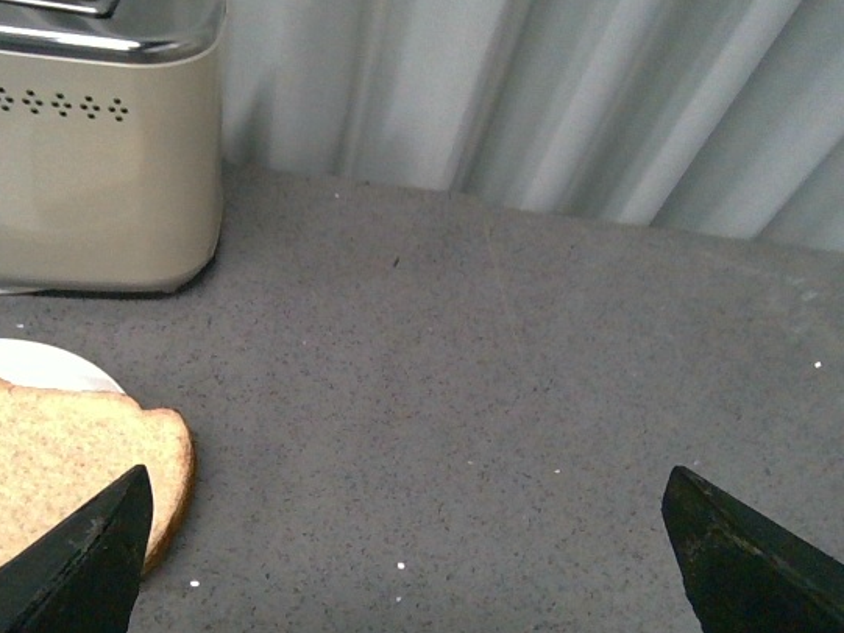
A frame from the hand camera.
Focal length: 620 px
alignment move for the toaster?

left 16.1 cm, up 2.1 cm

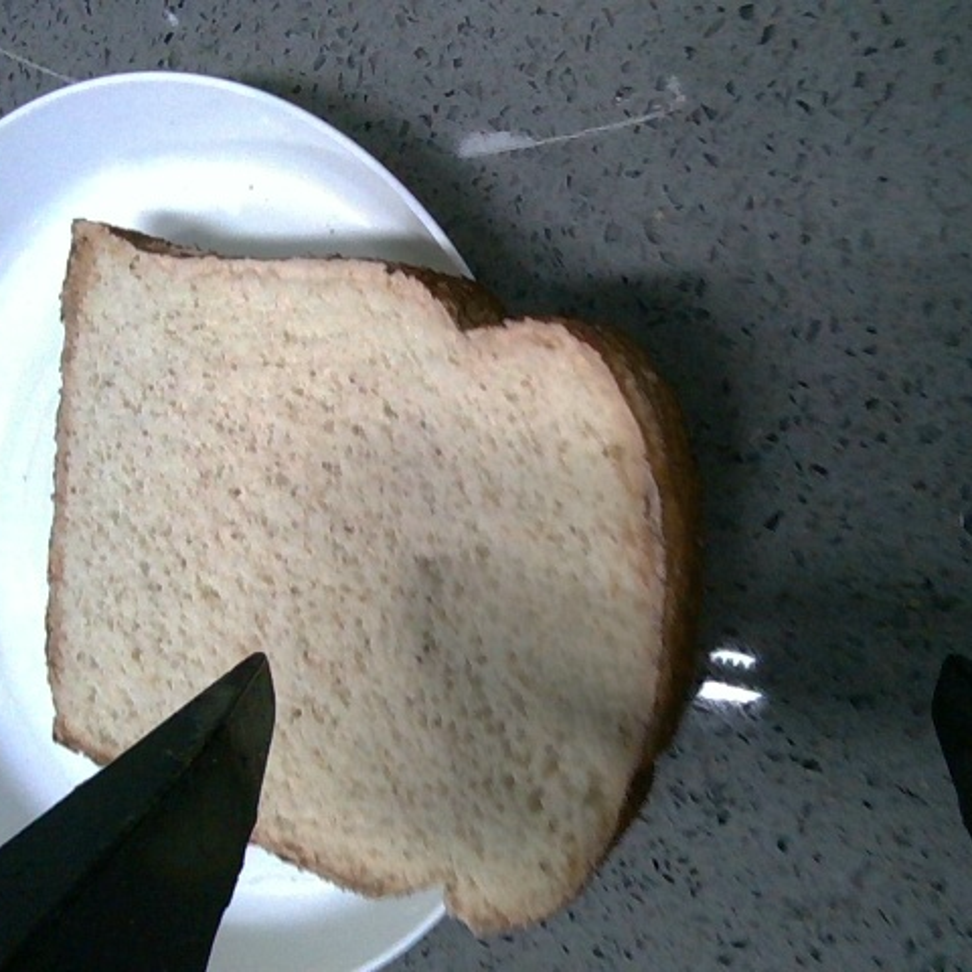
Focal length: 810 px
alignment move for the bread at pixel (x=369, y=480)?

left 3.1 cm, up 0.9 cm

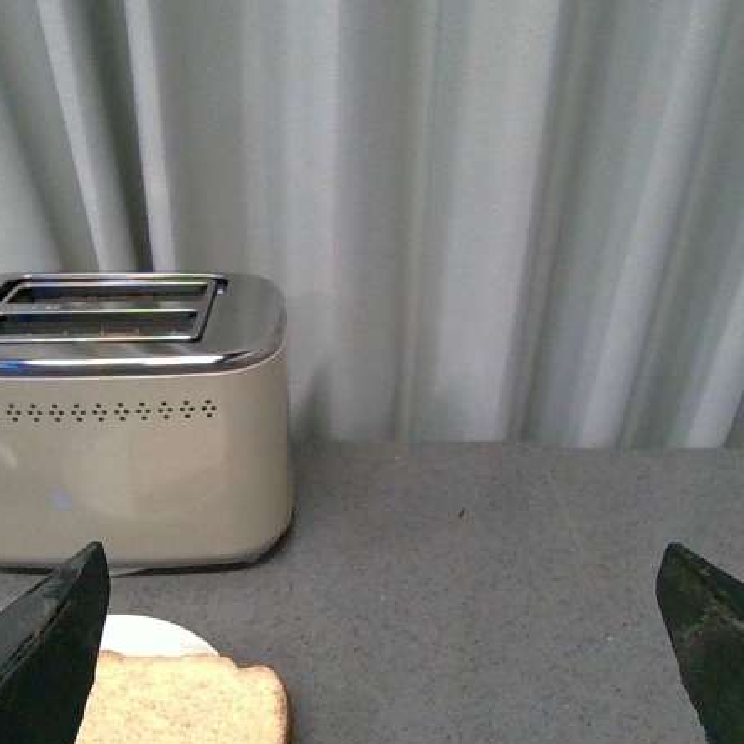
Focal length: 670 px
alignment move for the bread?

left 7.4 cm, down 25.5 cm

